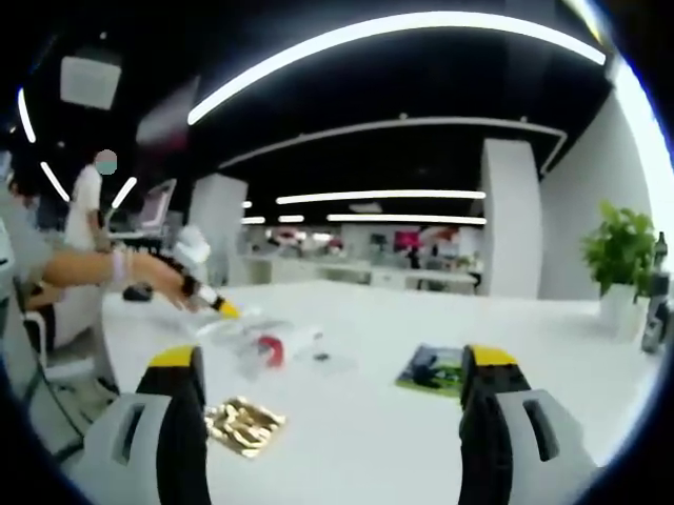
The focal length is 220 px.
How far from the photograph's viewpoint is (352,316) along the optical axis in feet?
1.944

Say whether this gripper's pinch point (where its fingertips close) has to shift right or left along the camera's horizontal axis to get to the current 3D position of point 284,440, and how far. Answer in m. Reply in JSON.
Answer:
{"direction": "left", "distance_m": 0.054}

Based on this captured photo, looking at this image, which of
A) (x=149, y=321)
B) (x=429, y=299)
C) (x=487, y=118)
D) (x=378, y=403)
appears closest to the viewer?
(x=378, y=403)

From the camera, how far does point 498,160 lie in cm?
217.2

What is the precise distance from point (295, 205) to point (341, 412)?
215.88 inches

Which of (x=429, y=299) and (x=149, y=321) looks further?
(x=429, y=299)

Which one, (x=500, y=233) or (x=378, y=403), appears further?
(x=500, y=233)

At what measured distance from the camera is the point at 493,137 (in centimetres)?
224.8

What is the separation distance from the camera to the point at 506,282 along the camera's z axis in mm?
2096

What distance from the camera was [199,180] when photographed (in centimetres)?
429.4

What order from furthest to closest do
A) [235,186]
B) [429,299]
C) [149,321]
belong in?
1. [235,186]
2. [429,299]
3. [149,321]

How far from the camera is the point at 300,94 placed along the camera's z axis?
235.4 cm

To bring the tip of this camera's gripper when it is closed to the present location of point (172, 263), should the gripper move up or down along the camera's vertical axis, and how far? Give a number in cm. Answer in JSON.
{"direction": "up", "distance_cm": 3.3}

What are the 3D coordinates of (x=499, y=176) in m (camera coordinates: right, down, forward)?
(2.128, -0.973, 2.172)

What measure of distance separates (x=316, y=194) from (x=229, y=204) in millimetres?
2026

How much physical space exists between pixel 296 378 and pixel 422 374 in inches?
6.88

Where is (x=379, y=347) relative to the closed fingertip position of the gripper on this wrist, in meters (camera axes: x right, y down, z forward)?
(0.072, 0.120, 0.249)

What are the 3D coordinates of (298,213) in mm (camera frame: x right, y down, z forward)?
(-869, -958, 5413)

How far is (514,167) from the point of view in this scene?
6.780 ft

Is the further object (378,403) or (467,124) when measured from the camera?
(467,124)

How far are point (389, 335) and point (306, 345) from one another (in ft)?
0.626

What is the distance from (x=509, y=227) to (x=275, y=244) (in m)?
4.689

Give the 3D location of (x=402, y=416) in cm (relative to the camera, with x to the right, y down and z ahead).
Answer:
(7.2, 17.2, 18.0)

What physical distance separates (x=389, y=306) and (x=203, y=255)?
0.585 m

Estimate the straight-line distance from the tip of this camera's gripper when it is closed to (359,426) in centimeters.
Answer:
12.1

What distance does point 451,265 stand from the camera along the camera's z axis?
442.2cm

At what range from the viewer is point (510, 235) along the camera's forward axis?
82.80 inches
